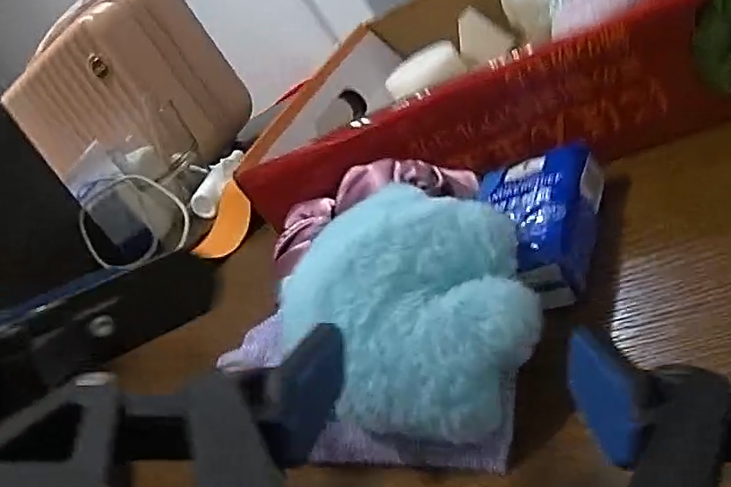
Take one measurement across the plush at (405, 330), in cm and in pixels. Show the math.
True size ≈ 7.6 cm
Opposite edges: (381, 433), (437, 198)
Apparent size = sqrt((437 - 381)^2 + (433 - 198)^2) = 242 px
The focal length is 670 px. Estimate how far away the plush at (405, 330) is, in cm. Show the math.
Distance = focal length * true size / apparent size = 670 * 7.6 / 242 = 21.0 cm
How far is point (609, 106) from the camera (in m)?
0.287
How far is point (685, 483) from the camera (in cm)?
6.7
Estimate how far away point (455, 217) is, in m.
0.210
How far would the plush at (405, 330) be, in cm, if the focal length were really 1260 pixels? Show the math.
Distance = focal length * true size / apparent size = 1260 * 7.6 / 242 = 39.6 cm
